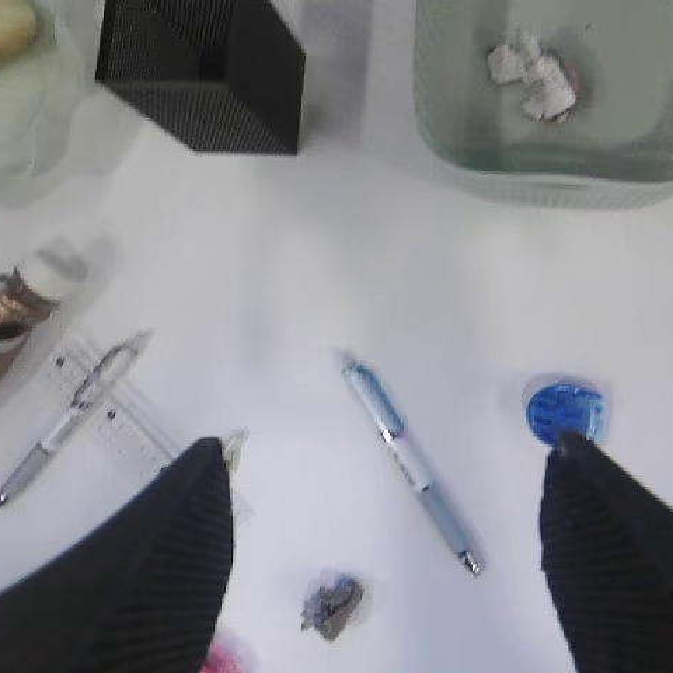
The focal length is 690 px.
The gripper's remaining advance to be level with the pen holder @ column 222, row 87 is 25.6 centimetres.
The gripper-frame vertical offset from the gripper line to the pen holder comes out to 3.2 centimetres up.
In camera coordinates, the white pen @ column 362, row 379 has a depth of 40.5 centimetres.
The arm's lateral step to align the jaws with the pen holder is 7.3 centimetres to the left.
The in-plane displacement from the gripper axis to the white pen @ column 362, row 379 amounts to 0.7 centimetres to the left and 13.2 centimetres down.
